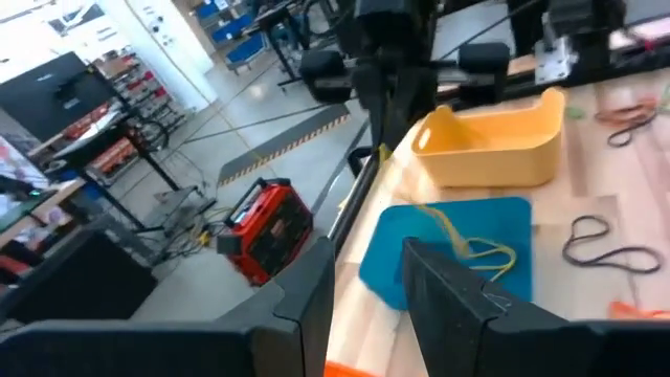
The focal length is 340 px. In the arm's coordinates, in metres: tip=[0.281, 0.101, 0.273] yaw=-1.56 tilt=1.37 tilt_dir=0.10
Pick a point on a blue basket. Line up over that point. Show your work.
Blue basket: at (492, 219)
Spot straight below the gripper: below the image
Offset right in the image ≈ 0.085 m
Offset up in the image ≈ 0.247 m
Image right, in the arm's axes = (cos(yaw), sin(yaw)) = (cos(-1.56), sin(-1.56)) = (0.011, -1.000)
Image up, in the arm's axes = (-sin(yaw), cos(yaw)) = (1.000, 0.011)
Move = offset right × image right + offset up × image up = 0.085 × (0.011, -1.000) + 0.247 × (1.000, 0.011) = (0.248, -0.082) m
Target = tip + move = (0.281, 0.101) + (0.248, -0.082) = (0.529, 0.019) m
Length of the move = √(0.248² + (-0.082)²) = 0.261 m
Lined up to begin with (within 0.02 m)? 0.261 ≥ 0.02, so no
